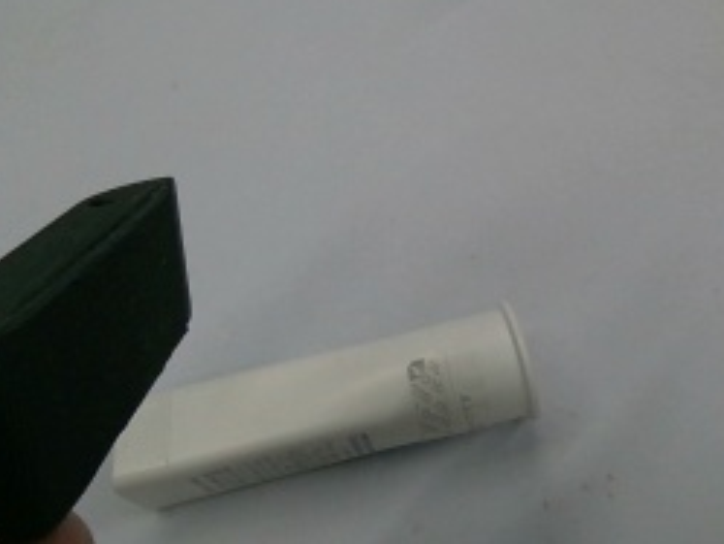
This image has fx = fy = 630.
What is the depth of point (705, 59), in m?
0.220
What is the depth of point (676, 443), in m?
0.143
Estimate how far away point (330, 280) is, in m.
0.175
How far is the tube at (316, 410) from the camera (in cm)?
13.5
